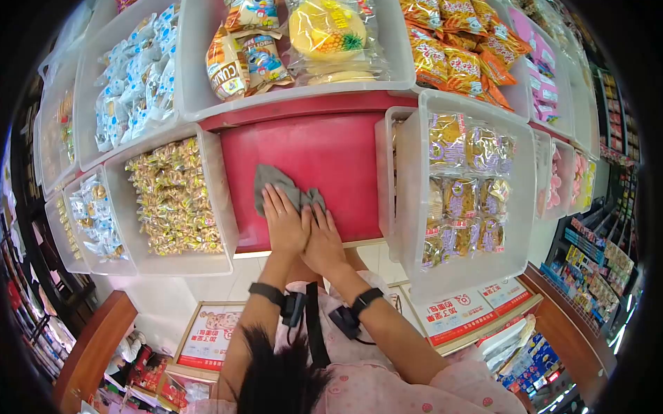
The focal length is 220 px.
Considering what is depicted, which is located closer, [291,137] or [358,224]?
[291,137]

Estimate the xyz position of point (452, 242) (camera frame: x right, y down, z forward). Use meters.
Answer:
(0.213, 0.060, 0.332)

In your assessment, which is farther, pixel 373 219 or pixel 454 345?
pixel 454 345

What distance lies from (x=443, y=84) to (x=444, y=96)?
0.066 m

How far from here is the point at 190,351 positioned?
881mm

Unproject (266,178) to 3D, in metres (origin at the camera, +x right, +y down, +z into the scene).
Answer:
(-0.142, -0.064, 0.456)

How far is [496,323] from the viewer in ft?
2.855

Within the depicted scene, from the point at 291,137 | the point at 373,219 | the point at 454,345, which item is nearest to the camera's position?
the point at 291,137

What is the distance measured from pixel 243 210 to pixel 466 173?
0.472 meters

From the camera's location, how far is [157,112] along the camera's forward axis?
22.8cm

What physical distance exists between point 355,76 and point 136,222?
1.873 feet

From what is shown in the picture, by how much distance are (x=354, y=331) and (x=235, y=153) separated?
445 millimetres

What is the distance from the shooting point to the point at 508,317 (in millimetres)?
870

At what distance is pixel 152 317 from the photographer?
1.389m

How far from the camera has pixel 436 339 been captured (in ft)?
3.041

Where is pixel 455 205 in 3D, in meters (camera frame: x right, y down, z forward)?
(0.223, -0.006, 0.342)

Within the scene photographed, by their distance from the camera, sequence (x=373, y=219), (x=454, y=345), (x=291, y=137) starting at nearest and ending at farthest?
(x=291, y=137) → (x=373, y=219) → (x=454, y=345)

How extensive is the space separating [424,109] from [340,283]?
317 millimetres

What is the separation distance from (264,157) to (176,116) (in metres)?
0.254

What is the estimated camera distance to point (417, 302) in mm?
1231

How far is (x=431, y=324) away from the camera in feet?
3.359

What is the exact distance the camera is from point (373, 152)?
0.466 metres
